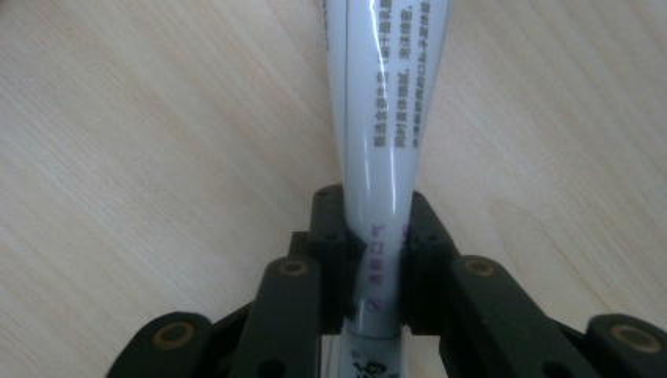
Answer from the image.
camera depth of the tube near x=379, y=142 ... 0.07 m
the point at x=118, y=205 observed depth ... 0.13 m
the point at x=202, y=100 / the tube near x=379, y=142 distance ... 0.08 m
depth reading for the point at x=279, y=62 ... 0.12 m
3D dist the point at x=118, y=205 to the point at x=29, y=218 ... 0.03 m
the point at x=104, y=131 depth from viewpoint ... 0.12 m
